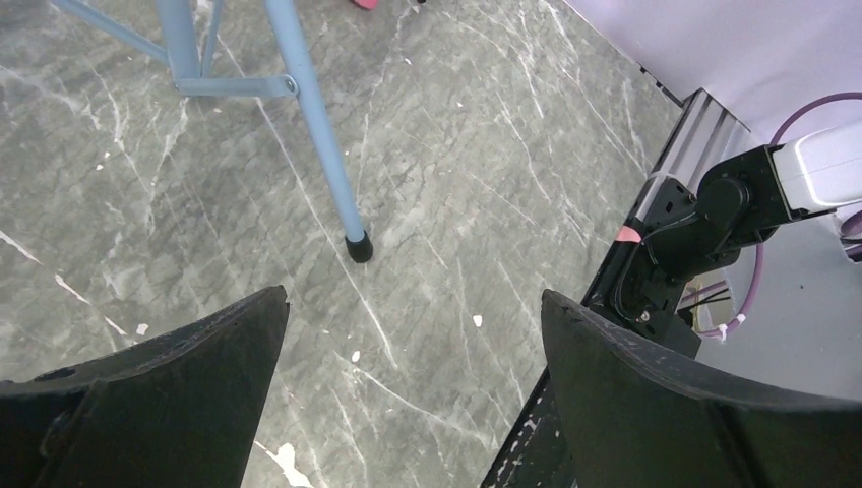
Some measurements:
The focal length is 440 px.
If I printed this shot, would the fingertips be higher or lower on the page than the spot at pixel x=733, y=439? Higher.
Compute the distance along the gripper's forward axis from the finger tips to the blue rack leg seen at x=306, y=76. ~5.0 in.
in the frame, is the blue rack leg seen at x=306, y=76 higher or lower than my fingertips Higher.
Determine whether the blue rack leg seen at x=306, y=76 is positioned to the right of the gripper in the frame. Nope.
